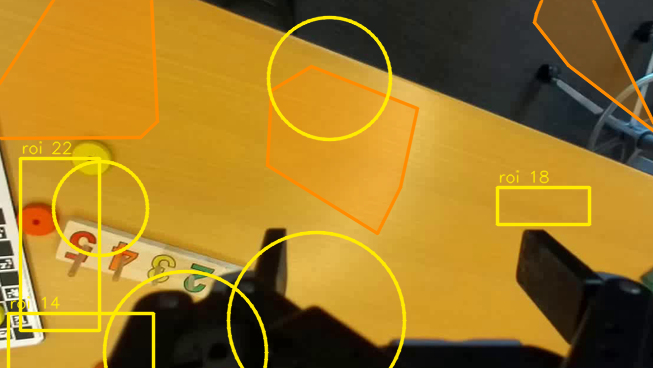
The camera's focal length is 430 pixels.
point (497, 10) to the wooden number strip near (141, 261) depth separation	93.6 cm
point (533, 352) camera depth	9.4 cm
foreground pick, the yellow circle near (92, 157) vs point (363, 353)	Point (363, 353)
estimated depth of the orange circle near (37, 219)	46.8 cm
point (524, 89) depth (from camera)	158.8 cm
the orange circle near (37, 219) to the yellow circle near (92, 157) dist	9.3 cm
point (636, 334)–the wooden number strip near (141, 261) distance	51.2 cm
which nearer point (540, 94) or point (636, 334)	Point (636, 334)
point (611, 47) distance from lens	157.7 cm
